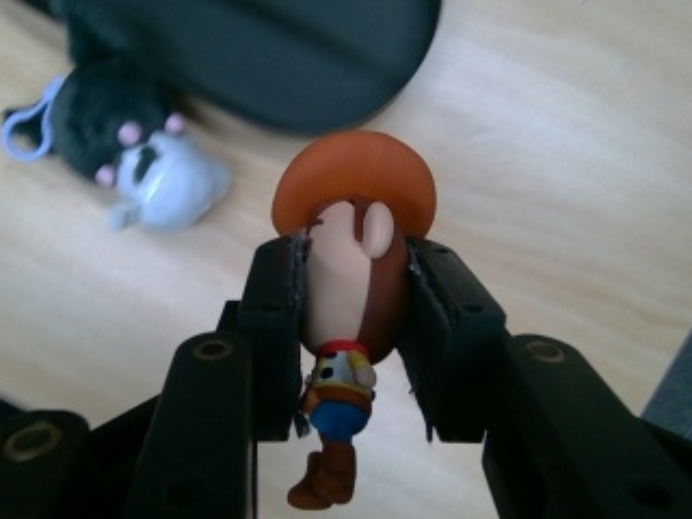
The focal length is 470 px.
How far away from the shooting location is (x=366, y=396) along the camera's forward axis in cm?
8.3

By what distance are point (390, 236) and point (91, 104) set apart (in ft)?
0.67

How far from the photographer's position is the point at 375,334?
0.304ft

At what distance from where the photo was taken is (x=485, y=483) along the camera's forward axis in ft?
1.02

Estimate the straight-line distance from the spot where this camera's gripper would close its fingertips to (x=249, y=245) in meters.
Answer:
0.19

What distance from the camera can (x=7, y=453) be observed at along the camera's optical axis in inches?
2.08

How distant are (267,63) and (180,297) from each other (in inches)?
6.06

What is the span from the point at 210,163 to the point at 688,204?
289mm

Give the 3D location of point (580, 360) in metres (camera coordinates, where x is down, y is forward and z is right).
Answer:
(0.015, 0.073, 0.035)

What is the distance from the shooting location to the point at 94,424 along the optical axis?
0.30 metres

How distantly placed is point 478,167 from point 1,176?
300 millimetres

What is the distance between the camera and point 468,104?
0.29 metres

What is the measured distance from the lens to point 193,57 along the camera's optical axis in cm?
27.8

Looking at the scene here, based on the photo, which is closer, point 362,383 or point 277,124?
point 362,383

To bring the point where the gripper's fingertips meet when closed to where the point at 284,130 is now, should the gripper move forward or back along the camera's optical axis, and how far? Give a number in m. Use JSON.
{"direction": "forward", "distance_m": 0.171}

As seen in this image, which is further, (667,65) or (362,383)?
(667,65)

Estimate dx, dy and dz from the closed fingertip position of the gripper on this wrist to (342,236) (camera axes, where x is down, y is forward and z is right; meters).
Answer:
(-0.011, -0.016, -0.002)

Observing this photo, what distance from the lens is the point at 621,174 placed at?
298mm

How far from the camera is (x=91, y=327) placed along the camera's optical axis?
0.956ft

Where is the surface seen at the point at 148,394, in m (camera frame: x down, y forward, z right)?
(0.088, 0.297, -0.129)

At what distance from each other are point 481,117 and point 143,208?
8.00 inches

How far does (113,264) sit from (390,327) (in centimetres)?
25.0

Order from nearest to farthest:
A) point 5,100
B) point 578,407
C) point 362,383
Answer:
point 578,407
point 362,383
point 5,100

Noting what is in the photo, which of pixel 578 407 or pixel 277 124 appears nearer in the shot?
pixel 578 407

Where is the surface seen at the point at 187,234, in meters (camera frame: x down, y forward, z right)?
(-0.016, 0.289, -0.100)

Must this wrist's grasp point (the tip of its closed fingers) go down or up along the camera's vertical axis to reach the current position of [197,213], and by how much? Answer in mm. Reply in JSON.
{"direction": "up", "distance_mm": 32}

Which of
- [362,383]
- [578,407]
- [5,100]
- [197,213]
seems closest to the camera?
[578,407]
